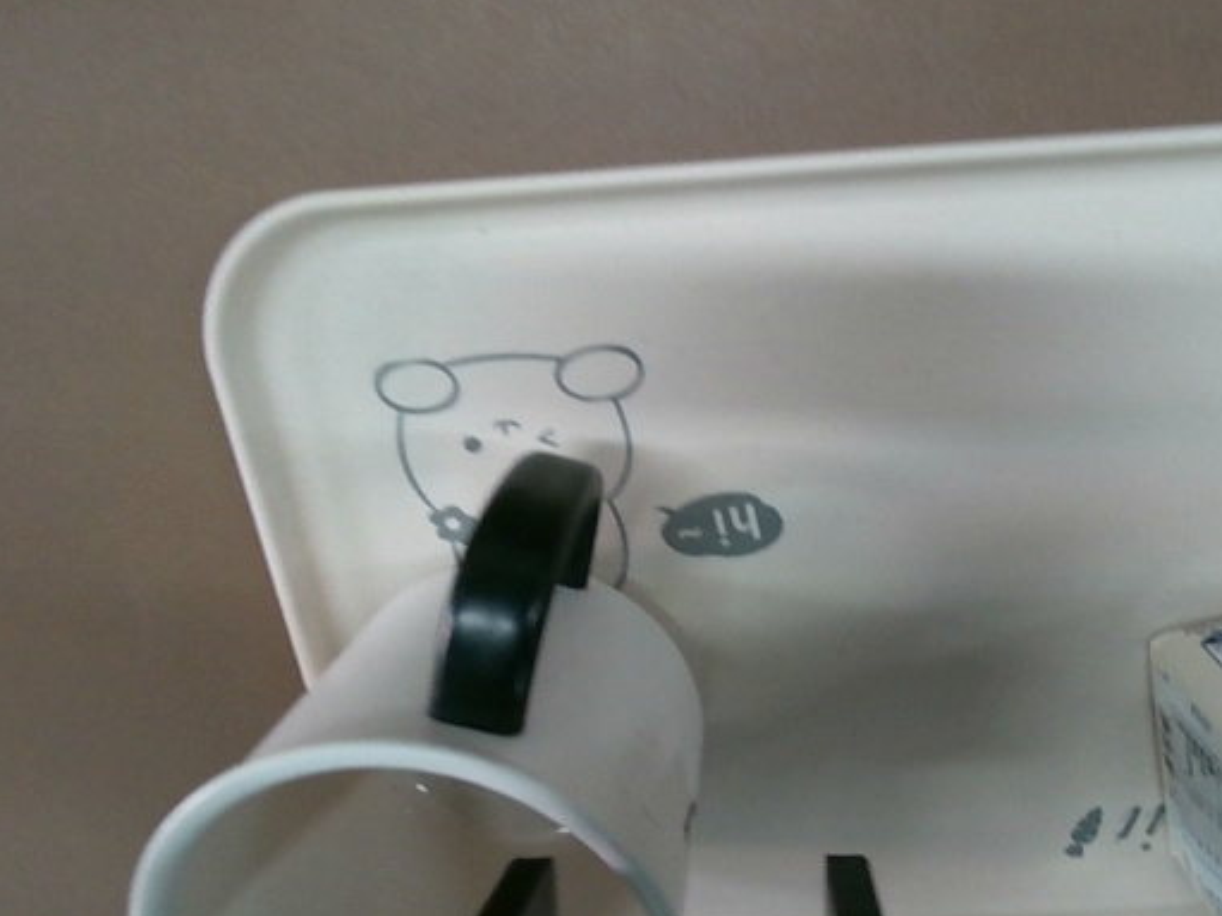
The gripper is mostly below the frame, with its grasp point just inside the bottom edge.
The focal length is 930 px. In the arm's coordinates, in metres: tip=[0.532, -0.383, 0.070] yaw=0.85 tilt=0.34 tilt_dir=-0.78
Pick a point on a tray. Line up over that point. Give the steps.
Tray: at (981, 379)
Going straight down, the gripper lands at: (690, 906)
Error right in the image ~ 0.062 m
Error up in the image ~ 0.075 m
Image right, in the arm's axes = (cos(yaw), sin(yaw)) = (cos(0.85), sin(0.85)) = (0.660, 0.751)
Image up, in the arm's axes = (-sin(yaw), cos(yaw)) = (-0.751, 0.660)
Move = error right * image right + error up * image up = 0.062 * (0.660, 0.751) + 0.075 * (-0.751, 0.660) = (-0.015, 0.096) m
Target = tip + move = (0.532, -0.383) + (-0.015, 0.096) = (0.517, -0.287) m
Distance to move = sqrt((-0.015)**2 + 0.096**2) = 0.097 m
Lined up to begin with (within 0.02 m)? 0.097 >= 0.02, so no
